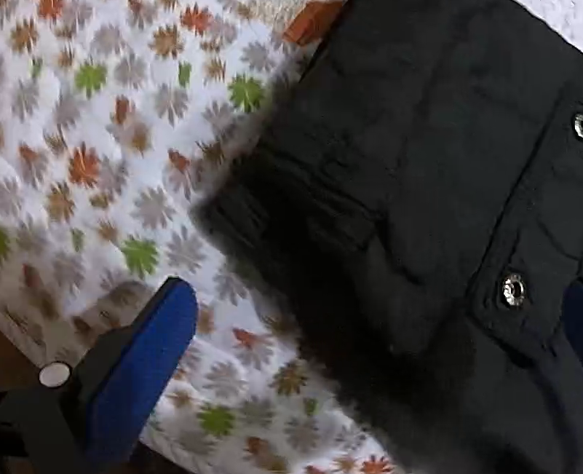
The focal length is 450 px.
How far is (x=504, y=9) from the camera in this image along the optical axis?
0.154 m

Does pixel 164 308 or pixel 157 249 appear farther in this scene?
pixel 157 249

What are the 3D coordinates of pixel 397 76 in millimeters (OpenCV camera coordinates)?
(32, -50, 130)

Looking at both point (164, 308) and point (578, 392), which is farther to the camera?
point (578, 392)

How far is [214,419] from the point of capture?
15.0cm

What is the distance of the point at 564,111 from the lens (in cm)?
15.3

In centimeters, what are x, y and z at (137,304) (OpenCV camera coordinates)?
(-5.2, 2.4, 14.4)

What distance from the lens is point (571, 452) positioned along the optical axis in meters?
0.136

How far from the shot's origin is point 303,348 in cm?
15.6

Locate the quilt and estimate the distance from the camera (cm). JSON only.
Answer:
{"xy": [50, 9], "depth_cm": 13.4}

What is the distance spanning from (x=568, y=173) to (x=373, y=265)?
97mm

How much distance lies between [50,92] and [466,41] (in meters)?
0.151

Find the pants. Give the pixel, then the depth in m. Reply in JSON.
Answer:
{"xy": [450, 154], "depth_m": 0.133}

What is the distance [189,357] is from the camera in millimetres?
148

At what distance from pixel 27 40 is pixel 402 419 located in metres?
0.195

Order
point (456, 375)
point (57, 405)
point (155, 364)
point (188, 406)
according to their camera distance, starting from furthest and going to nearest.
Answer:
point (188, 406) → point (456, 375) → point (155, 364) → point (57, 405)

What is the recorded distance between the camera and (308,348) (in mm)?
156

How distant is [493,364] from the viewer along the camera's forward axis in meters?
0.131

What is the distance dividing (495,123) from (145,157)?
0.121 m
